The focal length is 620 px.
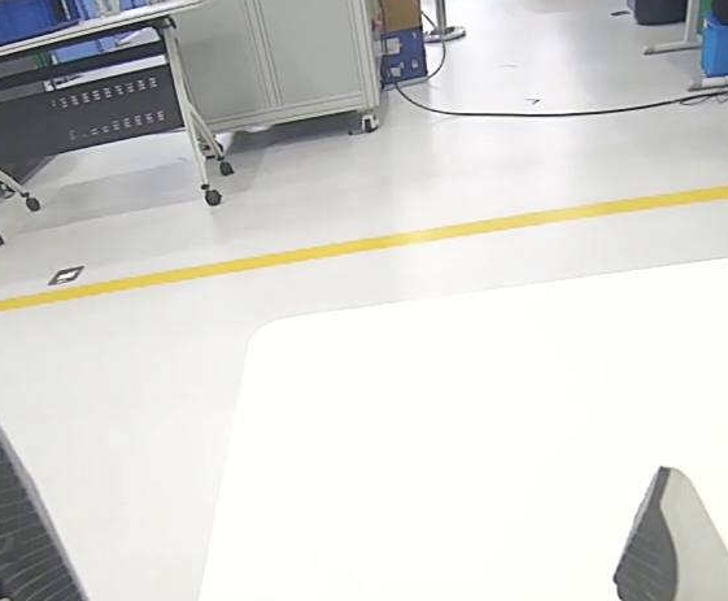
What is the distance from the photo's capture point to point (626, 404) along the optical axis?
389 mm

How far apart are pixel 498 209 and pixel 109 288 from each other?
54.92 inches

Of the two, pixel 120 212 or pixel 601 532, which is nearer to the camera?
pixel 601 532

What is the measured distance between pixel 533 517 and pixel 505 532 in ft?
0.06

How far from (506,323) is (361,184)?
2.23 meters

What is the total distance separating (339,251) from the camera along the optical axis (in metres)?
2.20

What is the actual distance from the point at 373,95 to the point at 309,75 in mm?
313

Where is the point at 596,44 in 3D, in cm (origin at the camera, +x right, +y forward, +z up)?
(132.3, 389.5, 143.3)

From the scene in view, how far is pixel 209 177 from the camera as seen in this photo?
2.79m

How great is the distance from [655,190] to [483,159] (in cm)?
70.8

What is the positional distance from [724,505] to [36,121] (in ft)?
10.04

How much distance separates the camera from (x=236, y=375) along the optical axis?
5.513 feet

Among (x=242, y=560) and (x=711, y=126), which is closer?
(x=242, y=560)

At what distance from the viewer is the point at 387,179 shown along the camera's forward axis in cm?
265.3

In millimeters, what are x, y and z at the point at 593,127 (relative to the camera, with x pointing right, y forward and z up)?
(950, 2774, 701)

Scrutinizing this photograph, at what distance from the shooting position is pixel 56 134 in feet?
9.28

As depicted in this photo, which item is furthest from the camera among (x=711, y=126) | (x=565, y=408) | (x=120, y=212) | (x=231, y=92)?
(x=231, y=92)

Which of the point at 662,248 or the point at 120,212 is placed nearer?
the point at 662,248

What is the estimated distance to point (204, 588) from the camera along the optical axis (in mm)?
320

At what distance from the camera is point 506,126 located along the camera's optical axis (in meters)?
2.94

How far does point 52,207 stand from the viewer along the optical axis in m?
3.08

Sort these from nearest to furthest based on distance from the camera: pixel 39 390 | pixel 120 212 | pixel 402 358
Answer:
pixel 402 358
pixel 39 390
pixel 120 212

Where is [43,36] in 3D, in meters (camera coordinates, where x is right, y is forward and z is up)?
(-1.188, 2.492, 0.966)
